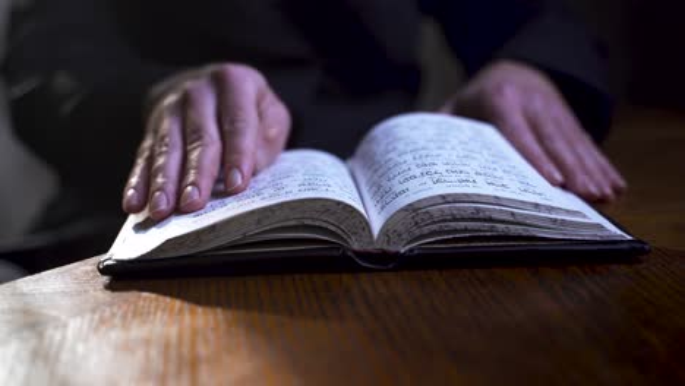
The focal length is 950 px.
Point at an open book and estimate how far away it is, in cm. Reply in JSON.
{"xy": [381, 205], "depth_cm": 51.4}
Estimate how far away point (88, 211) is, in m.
0.750
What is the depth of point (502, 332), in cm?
44.3
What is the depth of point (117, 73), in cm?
73.2
